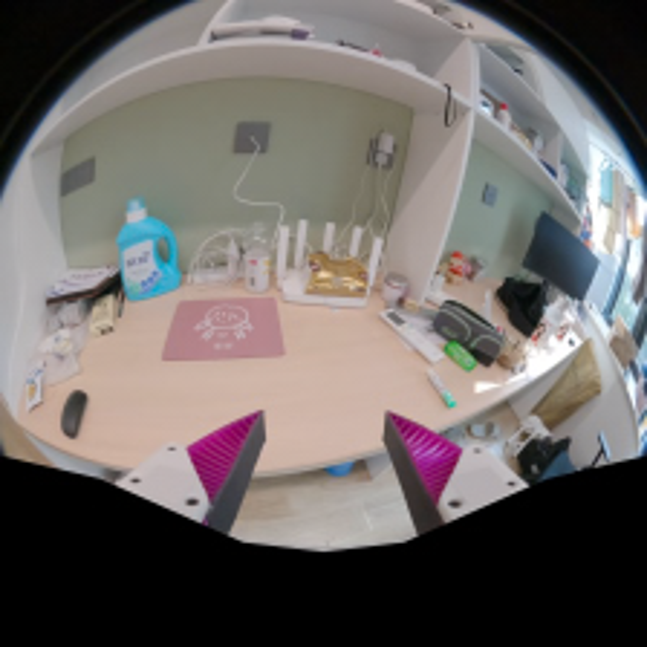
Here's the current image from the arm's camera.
Estimate how far from the lens point (379, 449) is. Give it in inches. Number only.
14.7

What depth does the camera see point (142, 371) at? Give it in inches. Number only.
15.6

please estimate depth for point (478, 330)
Give it in inches. Number only.
21.0

What's the z-distance of point (434, 246) from the camera? Give it in inches. Number only.
23.6

In this picture, how far from the camera is point (423, 515)? Give it in inches. Number only.
2.8

